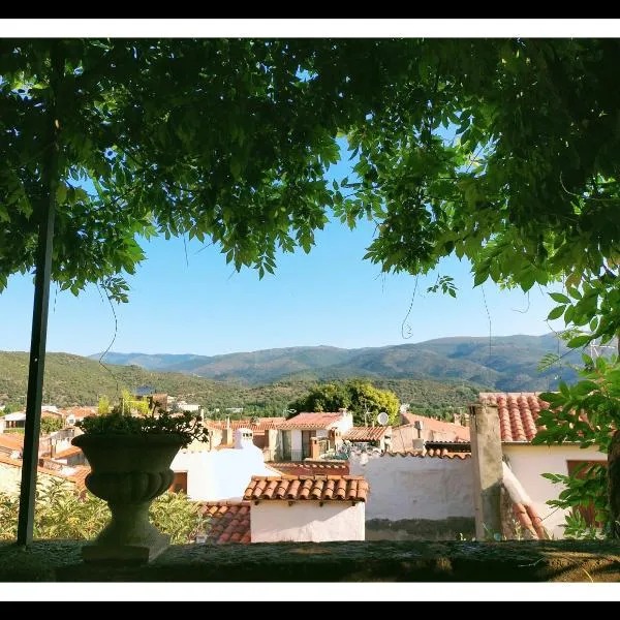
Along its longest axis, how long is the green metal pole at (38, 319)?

199 cm

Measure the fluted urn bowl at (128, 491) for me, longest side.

48 cm

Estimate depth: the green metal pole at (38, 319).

338 cm

